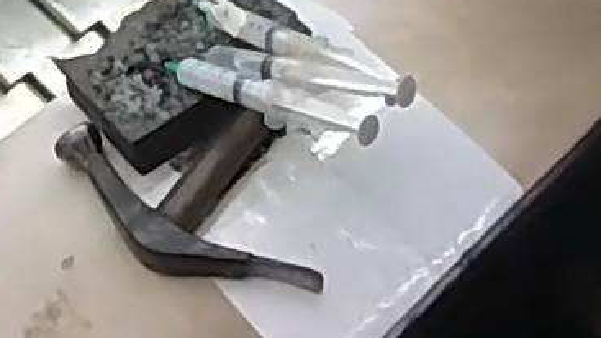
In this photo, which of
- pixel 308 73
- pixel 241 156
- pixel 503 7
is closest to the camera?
pixel 308 73

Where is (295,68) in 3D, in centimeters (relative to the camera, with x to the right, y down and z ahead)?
(-0.3, -5.4, 51.1)

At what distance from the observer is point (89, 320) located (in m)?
0.519

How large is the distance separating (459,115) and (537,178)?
60 millimetres

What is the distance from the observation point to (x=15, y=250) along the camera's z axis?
1.794ft

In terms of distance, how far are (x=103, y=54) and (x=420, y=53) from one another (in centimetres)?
19.8

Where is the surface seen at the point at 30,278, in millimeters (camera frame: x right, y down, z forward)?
(-152, 61, 536)

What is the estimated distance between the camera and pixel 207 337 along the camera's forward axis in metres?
0.514

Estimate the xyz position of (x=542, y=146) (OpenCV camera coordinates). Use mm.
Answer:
(145, -13, 577)

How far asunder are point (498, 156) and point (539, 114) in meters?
0.039

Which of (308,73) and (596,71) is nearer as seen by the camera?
(308,73)

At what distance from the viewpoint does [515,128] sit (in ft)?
1.913

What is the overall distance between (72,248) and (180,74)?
4.62 inches

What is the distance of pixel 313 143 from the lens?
575mm

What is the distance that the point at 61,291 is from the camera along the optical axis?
1.744 ft

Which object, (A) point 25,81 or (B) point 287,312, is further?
(A) point 25,81

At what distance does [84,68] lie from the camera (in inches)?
22.46

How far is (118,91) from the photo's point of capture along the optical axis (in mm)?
563

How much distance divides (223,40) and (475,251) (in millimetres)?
193

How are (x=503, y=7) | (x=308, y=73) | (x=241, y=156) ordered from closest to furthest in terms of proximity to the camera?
(x=308, y=73) → (x=241, y=156) → (x=503, y=7)

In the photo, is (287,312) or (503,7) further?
(503,7)

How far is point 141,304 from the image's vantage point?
52.3 cm

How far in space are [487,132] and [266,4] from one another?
15.7 centimetres
